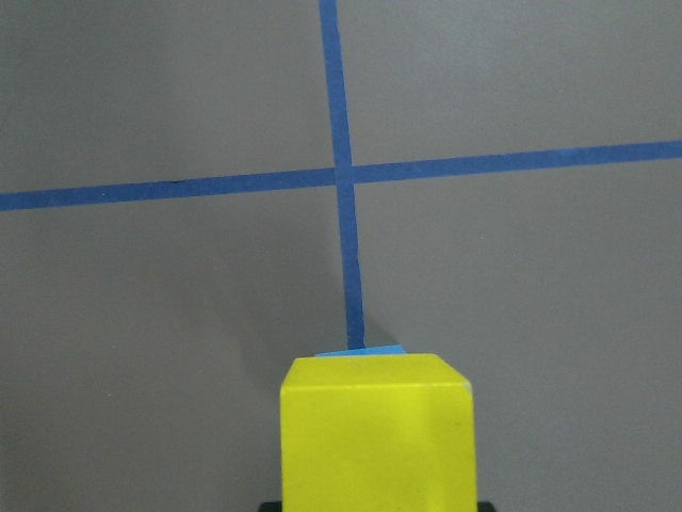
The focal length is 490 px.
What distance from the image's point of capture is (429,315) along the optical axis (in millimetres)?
277

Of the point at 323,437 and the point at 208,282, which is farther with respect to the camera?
the point at 208,282

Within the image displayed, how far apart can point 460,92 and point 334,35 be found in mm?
79

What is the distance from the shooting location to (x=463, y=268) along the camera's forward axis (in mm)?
278

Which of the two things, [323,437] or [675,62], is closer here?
[323,437]

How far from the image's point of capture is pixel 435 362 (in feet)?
0.524

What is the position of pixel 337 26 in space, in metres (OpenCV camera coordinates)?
(-0.002, -0.132, 0.281)

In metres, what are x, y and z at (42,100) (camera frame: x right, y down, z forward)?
(-0.170, -0.090, 0.281)

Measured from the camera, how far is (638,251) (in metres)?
0.277

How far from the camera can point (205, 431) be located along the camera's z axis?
0.277 metres

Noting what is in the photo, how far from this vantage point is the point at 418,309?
278 mm

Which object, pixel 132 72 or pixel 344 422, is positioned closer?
pixel 344 422

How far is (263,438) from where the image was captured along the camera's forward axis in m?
0.277

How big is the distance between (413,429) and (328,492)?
0.093 ft

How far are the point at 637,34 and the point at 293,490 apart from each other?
11.81 inches

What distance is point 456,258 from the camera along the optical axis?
278 mm

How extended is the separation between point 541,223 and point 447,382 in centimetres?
17.4

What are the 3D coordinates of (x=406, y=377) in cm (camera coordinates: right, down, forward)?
(1.9, 3.4, 14.2)

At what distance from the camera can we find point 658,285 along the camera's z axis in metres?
0.277

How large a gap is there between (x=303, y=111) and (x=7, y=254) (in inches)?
7.32

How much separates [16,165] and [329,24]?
0.196 metres
